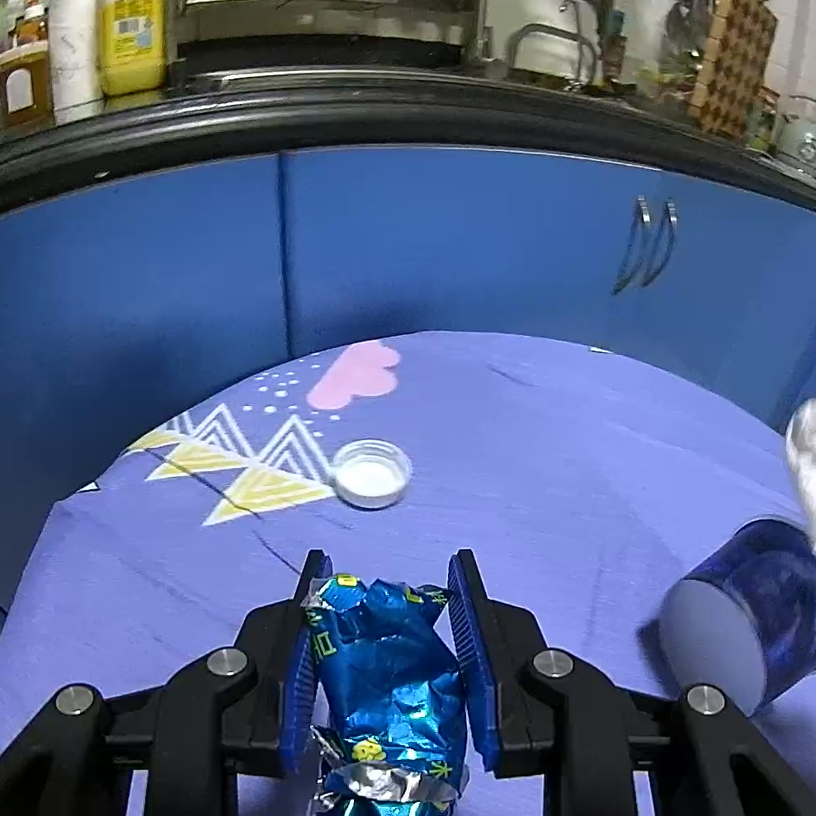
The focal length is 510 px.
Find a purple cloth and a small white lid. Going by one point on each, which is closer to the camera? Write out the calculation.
Purple cloth: at (557, 446), depth ≈ 30.5 cm
Small white lid: at (372, 476), depth ≈ 26.5 cm
Comparison: 26.5 < 30.5
Closer to the camera: small white lid
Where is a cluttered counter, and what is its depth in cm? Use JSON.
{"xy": [309, 95], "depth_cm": 26.9}
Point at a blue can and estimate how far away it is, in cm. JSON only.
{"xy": [755, 619], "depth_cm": 13.9}
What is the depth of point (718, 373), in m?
0.747
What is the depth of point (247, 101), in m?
0.255
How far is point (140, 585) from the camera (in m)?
0.213
